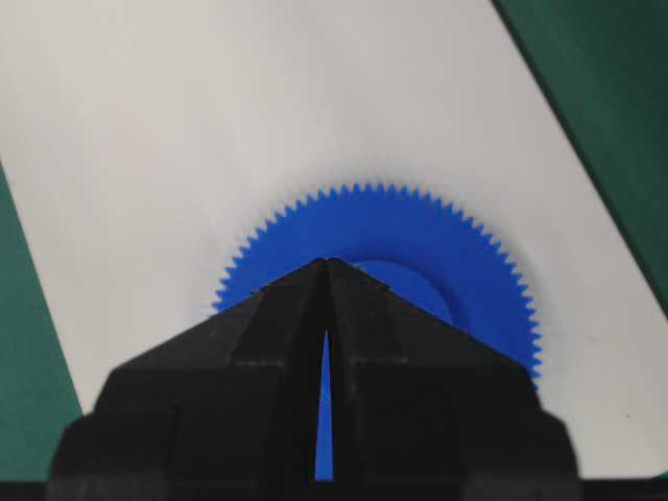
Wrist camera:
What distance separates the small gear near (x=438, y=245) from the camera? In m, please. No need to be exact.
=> 0.27 metres
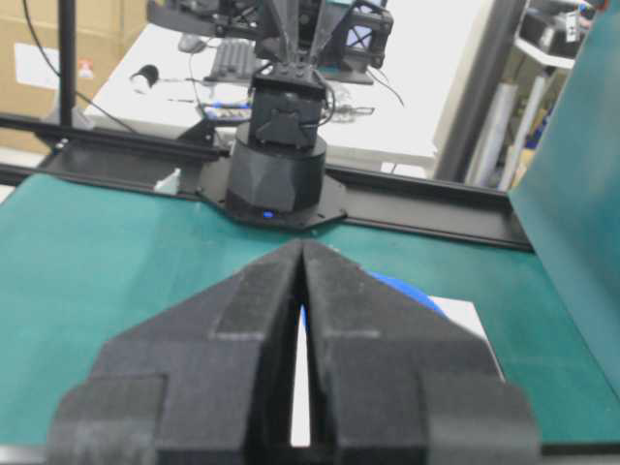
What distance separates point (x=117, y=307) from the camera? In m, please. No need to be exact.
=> 0.59 metres
